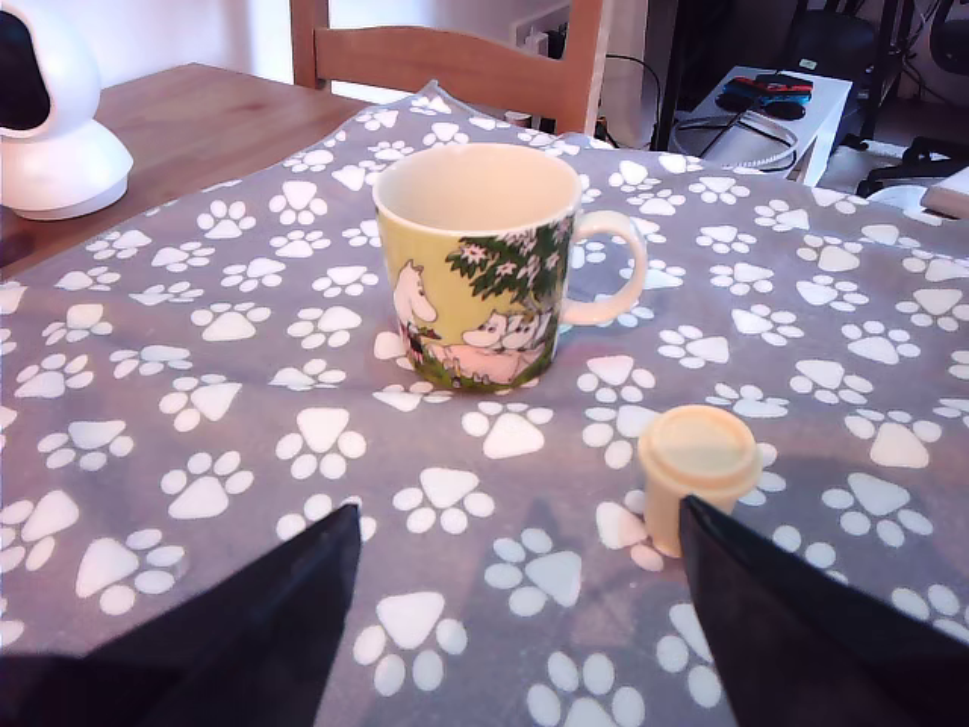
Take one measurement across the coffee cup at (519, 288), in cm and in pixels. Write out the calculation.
Real size ≈ 10.3 cm
Opposite edges: (489, 143), (537, 374)
Size in pixels = √((537 − 489)² + (374 − 143)²) = 236 px
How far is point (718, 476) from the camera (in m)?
0.202
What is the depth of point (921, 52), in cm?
232.0
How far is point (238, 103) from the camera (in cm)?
58.5
